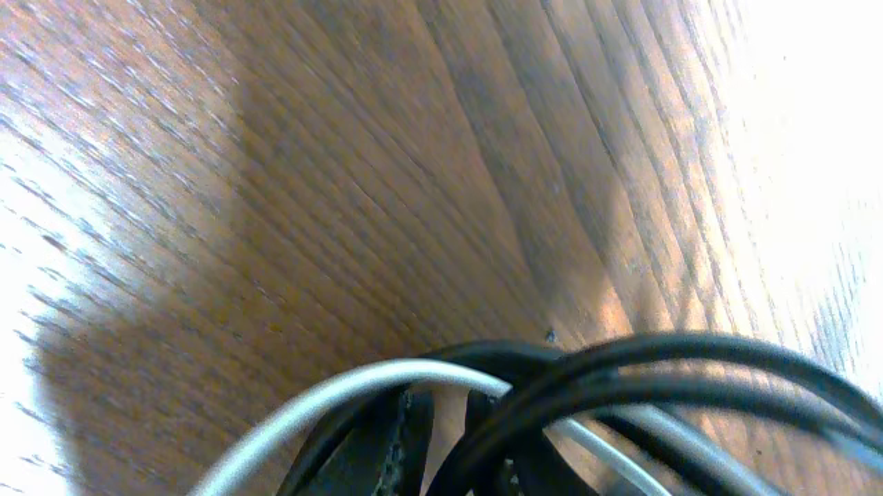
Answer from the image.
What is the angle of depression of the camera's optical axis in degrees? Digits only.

59

